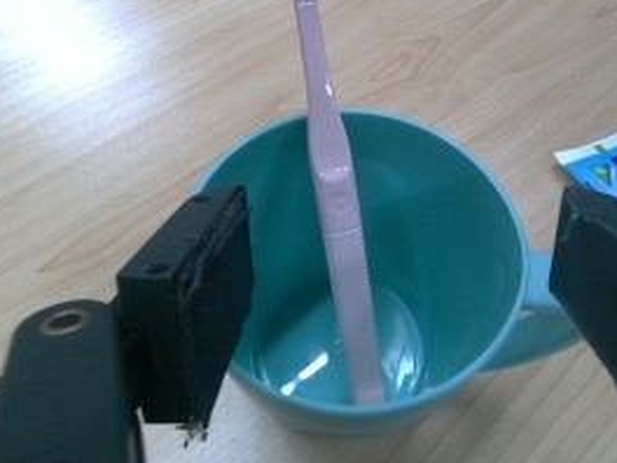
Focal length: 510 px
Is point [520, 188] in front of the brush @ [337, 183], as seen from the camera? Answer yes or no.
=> no
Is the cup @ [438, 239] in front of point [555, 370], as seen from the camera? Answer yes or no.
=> yes
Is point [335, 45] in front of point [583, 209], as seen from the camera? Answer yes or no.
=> no
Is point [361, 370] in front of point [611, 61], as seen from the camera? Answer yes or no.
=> yes
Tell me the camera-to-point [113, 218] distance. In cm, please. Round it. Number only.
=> 25
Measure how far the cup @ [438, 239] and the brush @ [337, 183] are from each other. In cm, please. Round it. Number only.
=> 5
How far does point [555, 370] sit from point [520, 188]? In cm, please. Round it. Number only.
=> 10
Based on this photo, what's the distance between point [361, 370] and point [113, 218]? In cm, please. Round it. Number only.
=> 15
